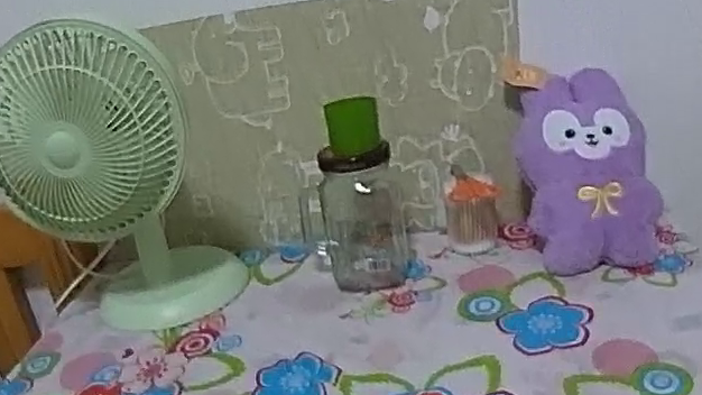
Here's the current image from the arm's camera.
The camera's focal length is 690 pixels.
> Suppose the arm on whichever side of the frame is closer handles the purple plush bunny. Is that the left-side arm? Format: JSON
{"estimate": "no"}
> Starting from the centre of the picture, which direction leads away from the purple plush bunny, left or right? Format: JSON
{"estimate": "left"}
